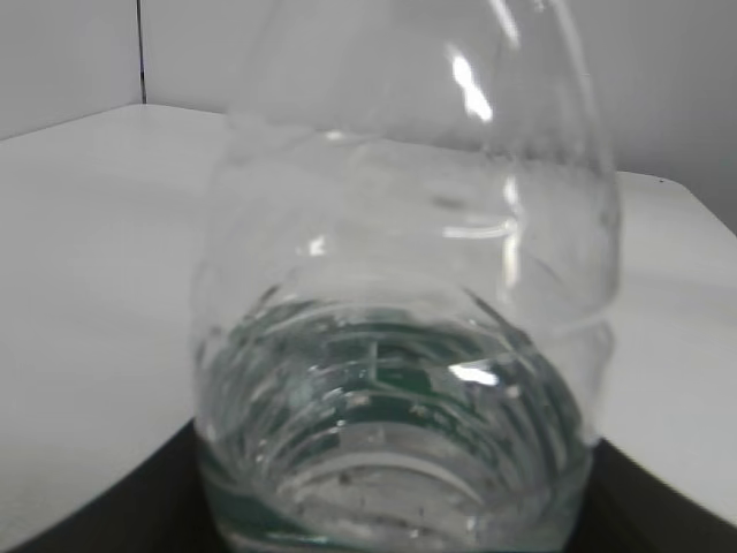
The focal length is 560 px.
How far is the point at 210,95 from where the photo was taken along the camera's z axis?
613mm

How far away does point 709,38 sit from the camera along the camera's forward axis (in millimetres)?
456

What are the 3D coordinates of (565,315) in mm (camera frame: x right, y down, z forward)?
(102, 30, 293)

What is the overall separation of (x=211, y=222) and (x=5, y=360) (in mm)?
153

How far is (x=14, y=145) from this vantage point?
0.45 metres

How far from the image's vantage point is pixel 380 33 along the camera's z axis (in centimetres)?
50.7

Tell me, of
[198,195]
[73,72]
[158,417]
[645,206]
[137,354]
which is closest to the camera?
[158,417]

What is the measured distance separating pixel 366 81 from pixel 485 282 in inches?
10.21

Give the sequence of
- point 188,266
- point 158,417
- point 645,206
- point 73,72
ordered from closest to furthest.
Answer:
point 158,417
point 188,266
point 645,206
point 73,72

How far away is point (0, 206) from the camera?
346mm

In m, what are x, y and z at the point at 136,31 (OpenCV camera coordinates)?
(-0.242, -0.235, 0.596)

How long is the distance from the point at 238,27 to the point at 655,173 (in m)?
0.42

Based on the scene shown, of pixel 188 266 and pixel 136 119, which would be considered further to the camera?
pixel 136 119

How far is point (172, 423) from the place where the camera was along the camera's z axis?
0.20 metres

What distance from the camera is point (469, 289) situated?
1.013ft

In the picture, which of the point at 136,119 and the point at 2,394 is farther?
the point at 136,119

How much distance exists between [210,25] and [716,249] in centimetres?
49.6

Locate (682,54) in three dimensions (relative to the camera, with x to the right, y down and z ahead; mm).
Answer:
(255, -165, 465)

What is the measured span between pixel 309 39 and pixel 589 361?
1.320 feet

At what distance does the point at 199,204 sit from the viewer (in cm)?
38.1

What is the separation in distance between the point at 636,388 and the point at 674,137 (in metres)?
0.33

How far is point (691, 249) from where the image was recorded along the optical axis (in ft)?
1.26

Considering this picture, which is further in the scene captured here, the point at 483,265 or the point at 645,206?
the point at 645,206
